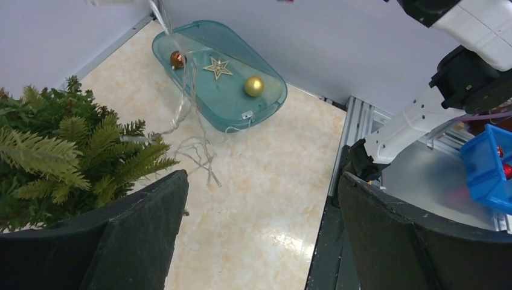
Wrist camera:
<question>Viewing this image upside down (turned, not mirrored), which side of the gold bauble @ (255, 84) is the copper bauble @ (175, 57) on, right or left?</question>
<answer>right</answer>
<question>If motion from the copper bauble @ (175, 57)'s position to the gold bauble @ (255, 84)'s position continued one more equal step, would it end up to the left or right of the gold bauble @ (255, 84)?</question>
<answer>right</answer>
